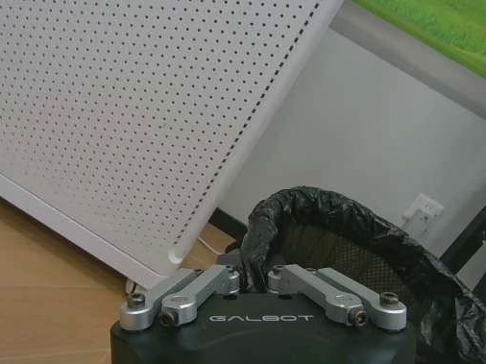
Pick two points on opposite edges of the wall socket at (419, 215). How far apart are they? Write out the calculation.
Physical span ≈ 7.9 cm
Edges: (409, 207), (431, 225)
Apparent span = √((431 − 409)² + (225 − 207)²) = 28 px
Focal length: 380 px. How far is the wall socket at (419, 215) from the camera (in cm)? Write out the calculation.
Distance from the camera = focal length × physical span / apparent span = 380 × 7.9 / 28 = 107.2 cm
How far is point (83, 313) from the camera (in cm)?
66.7
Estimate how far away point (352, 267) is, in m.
0.293
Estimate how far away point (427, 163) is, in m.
1.067
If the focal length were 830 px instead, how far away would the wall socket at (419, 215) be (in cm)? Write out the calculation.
Distance from the camera = focal length × physical span / apparent span = 830 × 7.9 / 28 = 234.2 cm
